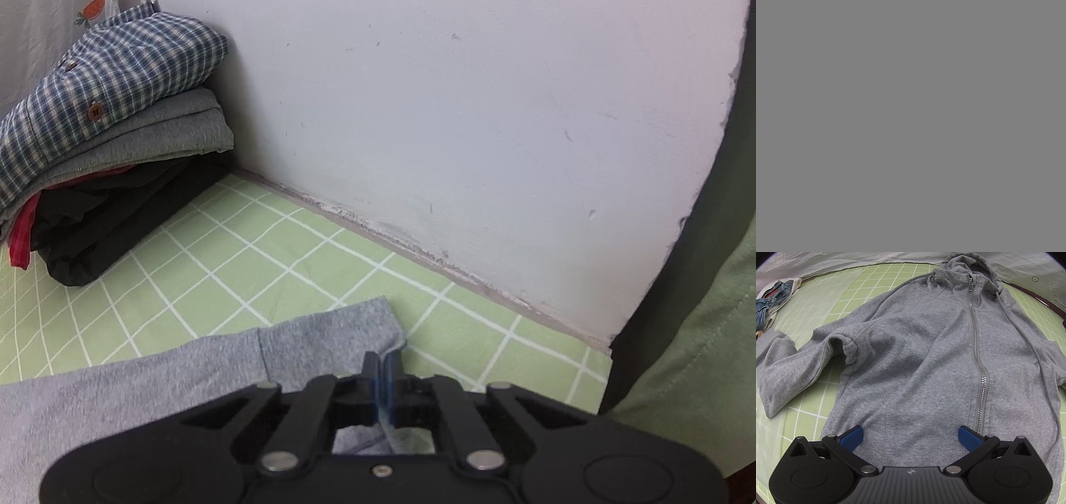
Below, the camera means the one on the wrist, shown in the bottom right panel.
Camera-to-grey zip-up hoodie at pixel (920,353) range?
18.7 centimeters

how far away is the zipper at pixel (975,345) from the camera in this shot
19.2 centimeters

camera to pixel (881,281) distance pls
33.3 centimeters

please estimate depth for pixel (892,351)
18.4 centimeters

